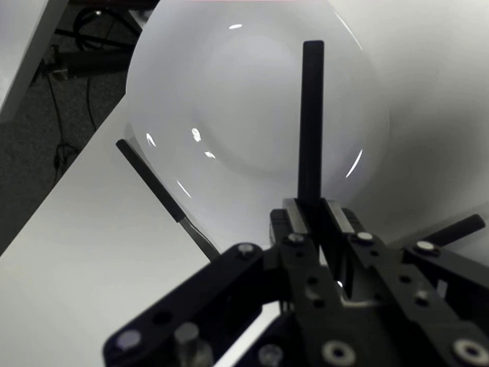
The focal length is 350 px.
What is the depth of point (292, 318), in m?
0.085
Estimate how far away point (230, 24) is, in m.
0.281
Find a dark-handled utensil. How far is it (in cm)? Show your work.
Pixel: (312, 122)
Edge pixels: (309, 203), (313, 40)
Apparent size = √((313 − 309)² + (203 − 40)²) = 163 px
Physical size ≈ 7.7 cm
Depth = focal length × physical size / apparent size = 350 × 7.7 / 163 = 16.5 cm
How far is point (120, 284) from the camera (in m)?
0.504
